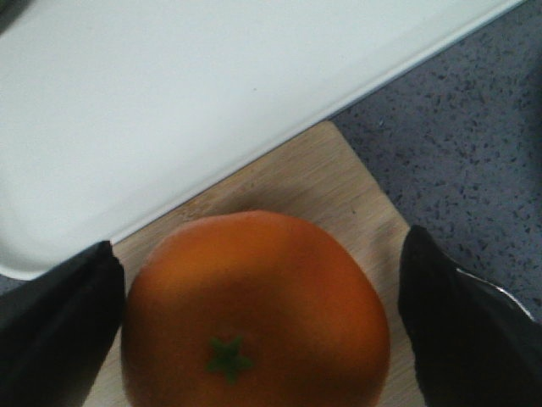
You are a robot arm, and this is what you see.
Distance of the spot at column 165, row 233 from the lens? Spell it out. Sixteen centimetres.
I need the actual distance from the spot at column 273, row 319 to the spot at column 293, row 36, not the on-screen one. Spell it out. Fifteen centimetres.
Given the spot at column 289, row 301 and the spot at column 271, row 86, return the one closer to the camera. The spot at column 289, row 301.
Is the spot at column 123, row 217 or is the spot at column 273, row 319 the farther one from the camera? The spot at column 123, row 217.
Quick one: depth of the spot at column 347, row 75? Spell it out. Nineteen centimetres.
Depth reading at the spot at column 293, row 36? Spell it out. Twenty centimetres.
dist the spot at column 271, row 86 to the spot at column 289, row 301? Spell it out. Twelve centimetres.
